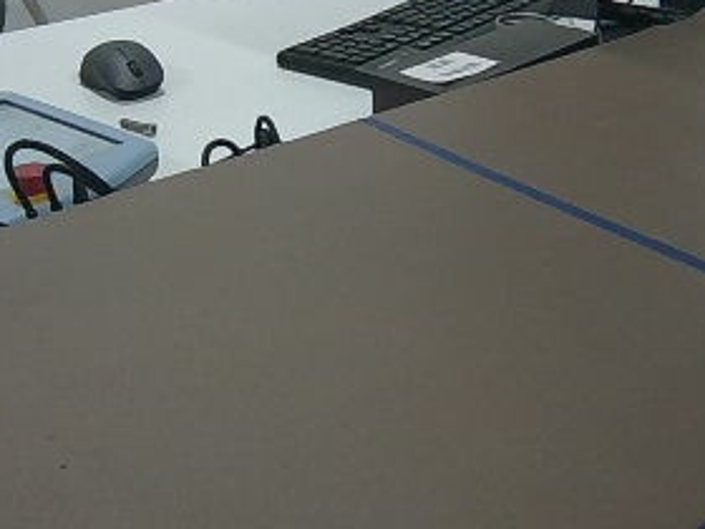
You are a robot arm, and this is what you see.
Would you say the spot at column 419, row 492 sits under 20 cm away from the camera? no
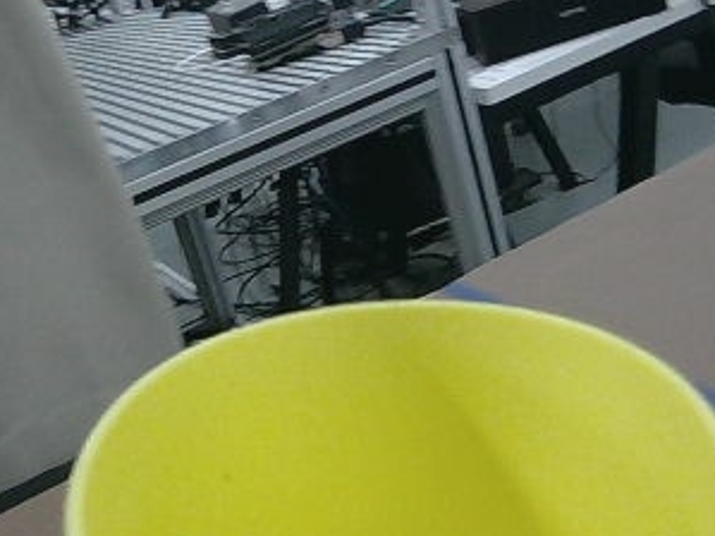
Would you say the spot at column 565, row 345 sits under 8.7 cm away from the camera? no
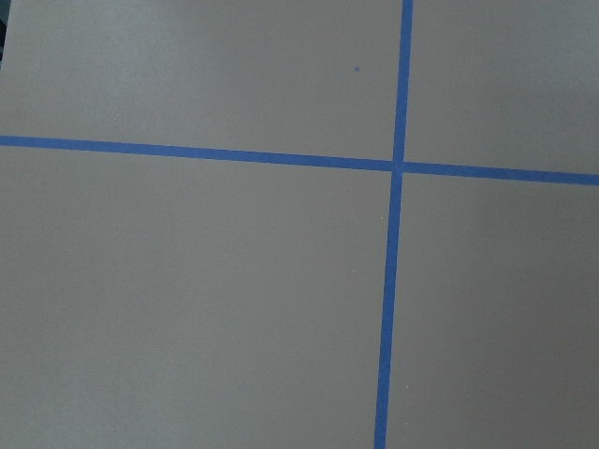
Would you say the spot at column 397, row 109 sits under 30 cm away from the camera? no
